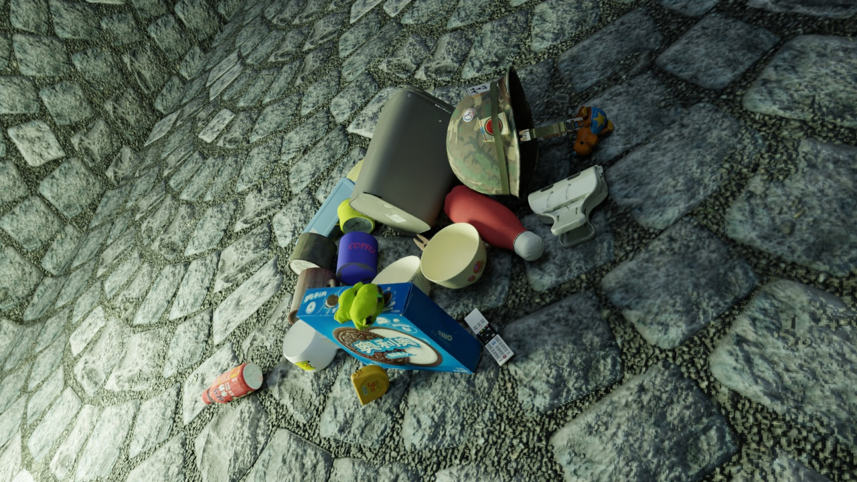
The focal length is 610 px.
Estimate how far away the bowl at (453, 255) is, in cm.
106.2
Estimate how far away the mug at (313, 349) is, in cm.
117.8
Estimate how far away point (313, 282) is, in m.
1.19
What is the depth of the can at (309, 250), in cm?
133.9
